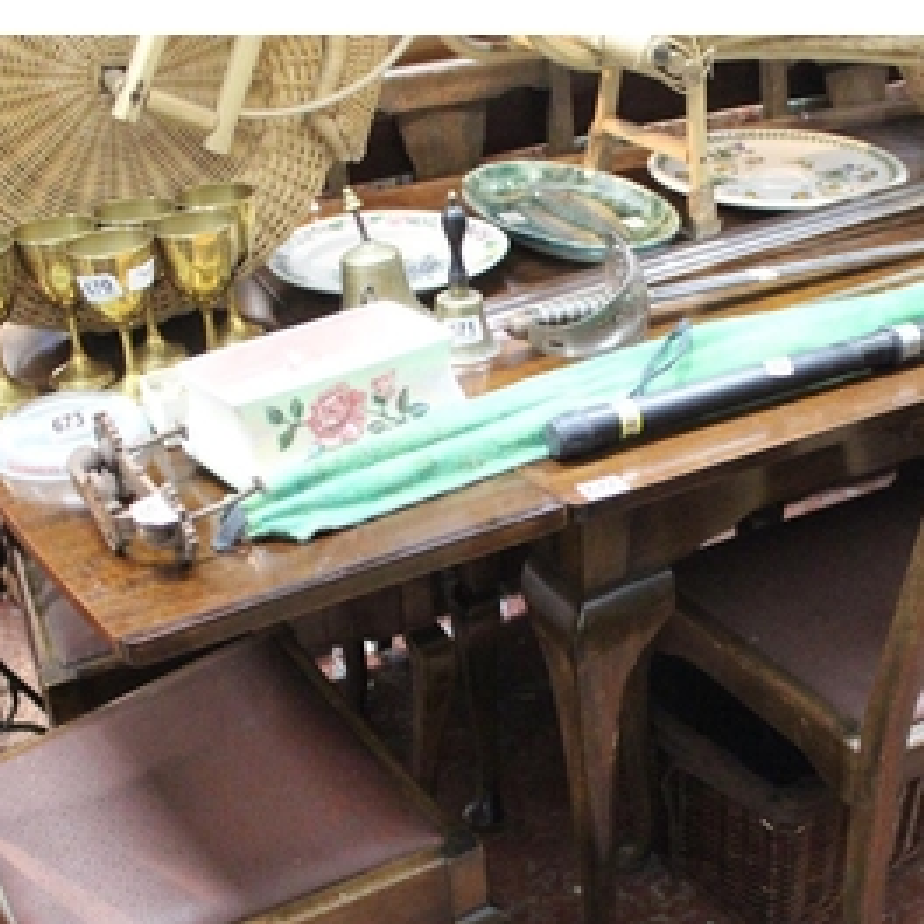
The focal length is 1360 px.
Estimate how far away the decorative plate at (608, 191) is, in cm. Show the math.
Opposite edges: (461, 184), (678, 236)
Actual size ~ 28.4 cm
Size in the image = sqrt((678 - 461)**2 + (236 - 184)**2) = 223 px
Distance = focal length * actual size / size in the image = 1360 * 28.4 / 223 = 173.2 cm
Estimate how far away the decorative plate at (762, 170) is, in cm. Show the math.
Opposite edges: (647, 170), (909, 171)
Actual size ~ 36.3 cm
Size in the image = sqrt((909 - 647)**2 + (171 - 170)**2) = 262 px
Distance = focal length * actual size / size in the image = 1360 * 36.3 / 262 = 188.4 cm
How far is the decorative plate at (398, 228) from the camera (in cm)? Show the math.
Opposite edges: (272, 254), (509, 254)
Actual size ~ 28.4 cm
Size in the image = 509 - 272 = 237 px
Distance = focal length * actual size / size in the image = 1360 * 28.4 / 237 = 163.0 cm
